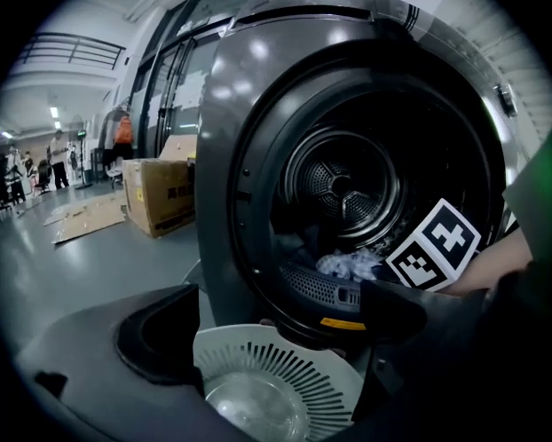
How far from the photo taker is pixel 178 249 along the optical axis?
0.680m

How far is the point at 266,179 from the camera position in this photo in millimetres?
151

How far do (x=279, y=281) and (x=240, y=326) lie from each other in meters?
0.092

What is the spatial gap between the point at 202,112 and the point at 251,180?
4.67 inches

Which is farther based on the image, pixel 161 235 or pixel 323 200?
pixel 161 235

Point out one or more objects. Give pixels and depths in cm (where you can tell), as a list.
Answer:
- cardboard box (161, 198): 69.5 cm
- round white slatted basket (285, 370)

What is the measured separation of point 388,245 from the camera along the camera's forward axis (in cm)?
45.4

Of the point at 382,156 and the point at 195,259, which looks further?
the point at 195,259

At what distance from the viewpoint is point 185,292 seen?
8.3cm

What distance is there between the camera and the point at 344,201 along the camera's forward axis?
56.1cm

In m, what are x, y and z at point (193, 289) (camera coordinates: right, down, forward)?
(-0.066, 0.055, 0.092)

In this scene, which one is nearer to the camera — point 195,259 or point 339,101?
point 339,101

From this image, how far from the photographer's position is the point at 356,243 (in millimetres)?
569

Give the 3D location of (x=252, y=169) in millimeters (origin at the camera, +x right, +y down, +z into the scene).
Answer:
(-28, -61, 153)

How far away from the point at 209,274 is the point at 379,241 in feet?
2.128

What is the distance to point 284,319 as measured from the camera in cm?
21.6

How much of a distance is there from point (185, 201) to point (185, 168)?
24.3 centimetres

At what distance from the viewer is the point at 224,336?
16.8cm
